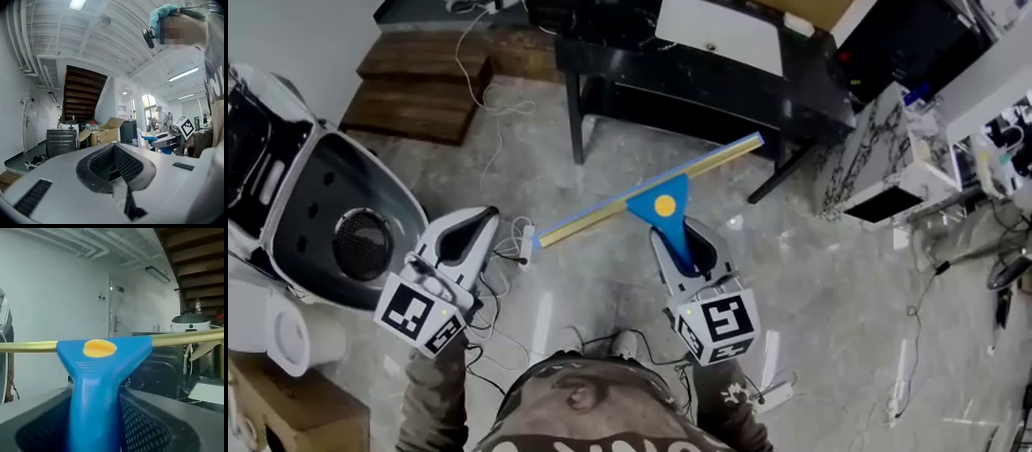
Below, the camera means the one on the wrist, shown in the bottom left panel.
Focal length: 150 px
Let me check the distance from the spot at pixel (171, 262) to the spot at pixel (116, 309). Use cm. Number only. 147.1
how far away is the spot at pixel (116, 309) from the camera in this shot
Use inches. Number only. 124.0
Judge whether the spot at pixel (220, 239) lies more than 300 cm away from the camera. No
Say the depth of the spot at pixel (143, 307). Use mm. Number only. 3988
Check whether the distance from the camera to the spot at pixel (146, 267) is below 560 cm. Yes
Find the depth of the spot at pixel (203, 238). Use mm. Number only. 1559
